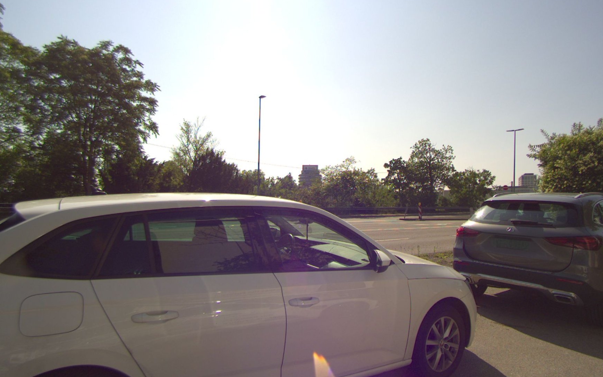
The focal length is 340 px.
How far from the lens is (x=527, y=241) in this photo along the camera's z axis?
434 cm

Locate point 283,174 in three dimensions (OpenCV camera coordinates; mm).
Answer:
(-1740, -1310, 33325)

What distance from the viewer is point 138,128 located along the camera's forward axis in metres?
26.3

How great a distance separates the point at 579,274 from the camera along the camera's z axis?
3.93 m

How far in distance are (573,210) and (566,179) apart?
8480mm

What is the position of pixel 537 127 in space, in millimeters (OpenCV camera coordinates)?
(8984, -2206, 13208)

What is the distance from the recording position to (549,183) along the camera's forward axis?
11.6 m

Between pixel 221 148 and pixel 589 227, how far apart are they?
31.4 metres

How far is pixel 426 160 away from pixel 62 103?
44184mm

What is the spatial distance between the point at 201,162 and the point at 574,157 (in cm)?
2770

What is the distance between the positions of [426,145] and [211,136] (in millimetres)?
31382

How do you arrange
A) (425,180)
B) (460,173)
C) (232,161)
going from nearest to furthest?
(232,161) → (425,180) → (460,173)

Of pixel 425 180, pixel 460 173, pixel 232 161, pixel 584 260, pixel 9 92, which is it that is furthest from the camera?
pixel 460 173

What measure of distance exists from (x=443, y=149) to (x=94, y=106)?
43931 millimetres

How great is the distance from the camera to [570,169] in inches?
458

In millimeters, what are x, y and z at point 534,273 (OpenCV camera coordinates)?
(2776, 970, 4107)

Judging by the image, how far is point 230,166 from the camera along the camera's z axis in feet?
108

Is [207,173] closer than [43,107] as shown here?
No

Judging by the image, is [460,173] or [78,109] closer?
[78,109]

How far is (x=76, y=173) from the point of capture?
26.0m

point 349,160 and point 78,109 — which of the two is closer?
point 78,109

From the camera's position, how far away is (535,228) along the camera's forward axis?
4252 mm

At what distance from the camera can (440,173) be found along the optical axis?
49764 millimetres
